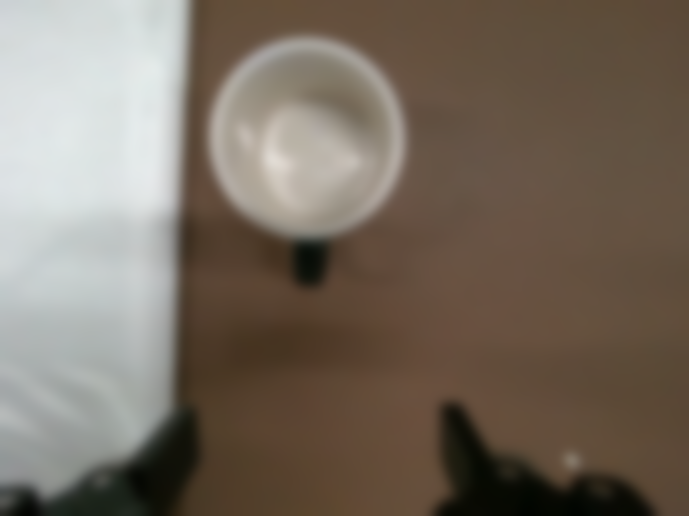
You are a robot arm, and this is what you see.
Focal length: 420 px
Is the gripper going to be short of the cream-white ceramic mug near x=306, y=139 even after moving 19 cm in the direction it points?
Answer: nope
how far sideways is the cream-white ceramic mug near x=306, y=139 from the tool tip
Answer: left: 1.6 cm
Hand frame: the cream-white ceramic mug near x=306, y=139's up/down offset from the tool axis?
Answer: up: 12.7 cm
